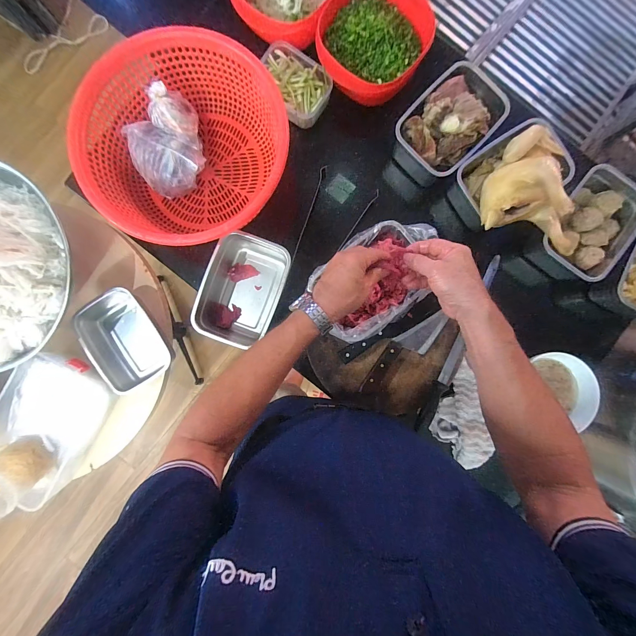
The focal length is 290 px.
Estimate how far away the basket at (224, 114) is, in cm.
58.6
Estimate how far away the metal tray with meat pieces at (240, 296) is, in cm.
62.0
